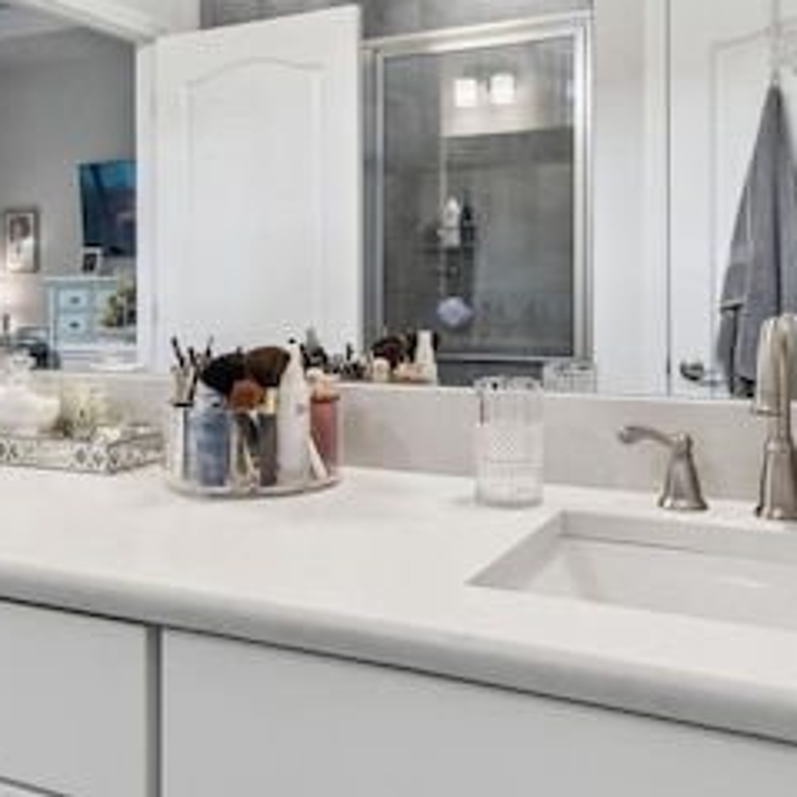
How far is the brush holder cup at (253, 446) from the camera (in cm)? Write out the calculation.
Edge pixels: (168, 464), (338, 476)
Physical span ~ 20.0 cm
Span in pixels = sqrt((338 - 168)**2 + (476 - 464)**2) = 170 px
Focal length ~ 970 px
Distance = focal length * physical span / span in pixels = 970 * 20.0 / 170 = 114.1 cm
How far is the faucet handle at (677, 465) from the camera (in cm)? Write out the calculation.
Edge pixels: (644, 424), (699, 512)
Physical span ~ 11.3 cm
Span in pixels = sqrt((699 - 644)**2 + (512 - 424)**2) = 104 px
Distance = focal length * physical span / span in pixels = 970 * 11.3 / 104 = 105.4 cm
